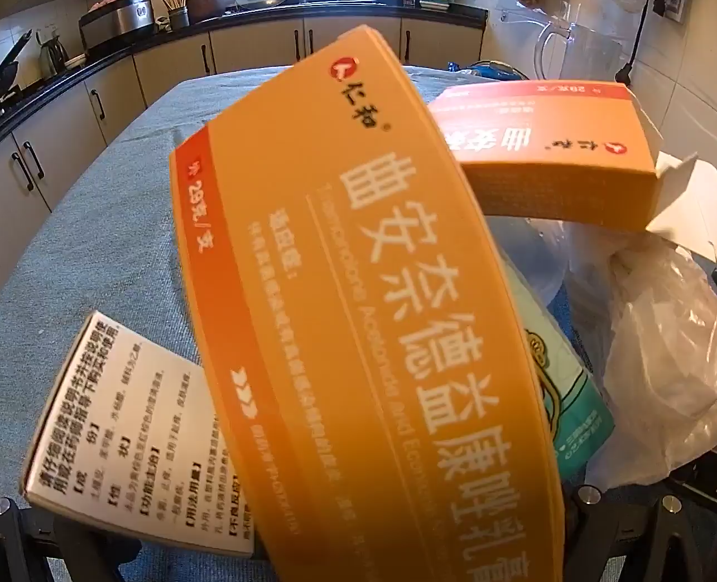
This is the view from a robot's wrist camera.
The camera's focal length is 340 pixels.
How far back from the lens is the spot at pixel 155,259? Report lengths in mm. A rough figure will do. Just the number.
158
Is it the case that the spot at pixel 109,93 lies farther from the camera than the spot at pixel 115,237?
yep
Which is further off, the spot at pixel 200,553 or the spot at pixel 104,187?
spot at pixel 104,187
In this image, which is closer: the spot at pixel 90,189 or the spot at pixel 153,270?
spot at pixel 153,270
